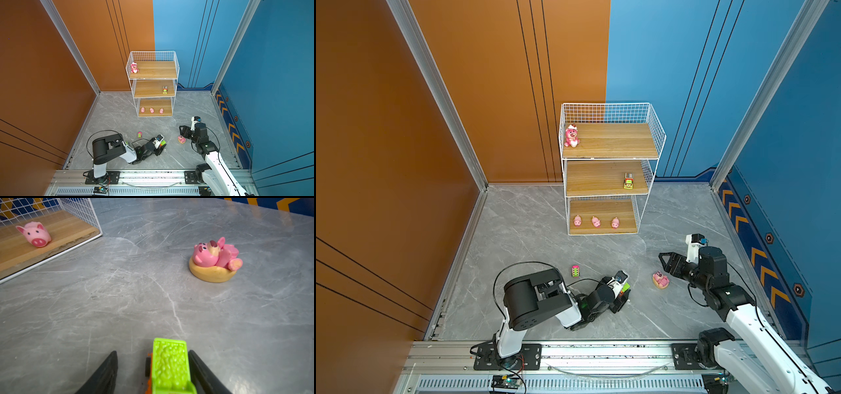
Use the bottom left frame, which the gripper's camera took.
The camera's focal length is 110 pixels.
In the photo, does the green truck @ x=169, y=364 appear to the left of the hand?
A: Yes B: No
B: No
